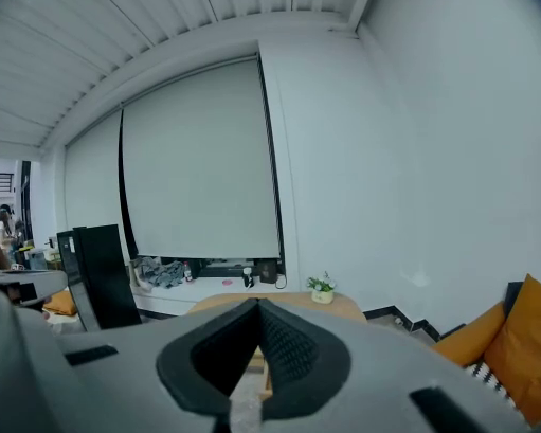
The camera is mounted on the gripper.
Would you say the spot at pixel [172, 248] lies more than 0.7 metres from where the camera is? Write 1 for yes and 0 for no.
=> 1
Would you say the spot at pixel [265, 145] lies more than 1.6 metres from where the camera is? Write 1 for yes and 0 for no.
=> 0
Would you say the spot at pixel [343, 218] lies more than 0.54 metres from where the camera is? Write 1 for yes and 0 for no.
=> 1
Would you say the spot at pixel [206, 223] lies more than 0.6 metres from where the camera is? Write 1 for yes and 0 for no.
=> 1
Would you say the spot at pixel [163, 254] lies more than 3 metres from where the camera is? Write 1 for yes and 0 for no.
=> 0
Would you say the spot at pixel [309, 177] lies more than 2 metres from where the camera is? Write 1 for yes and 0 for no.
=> 0
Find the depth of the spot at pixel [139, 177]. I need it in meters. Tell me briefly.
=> Looks like 1.39 metres.
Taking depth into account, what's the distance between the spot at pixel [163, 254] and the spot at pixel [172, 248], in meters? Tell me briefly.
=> Straight line: 0.15 metres.
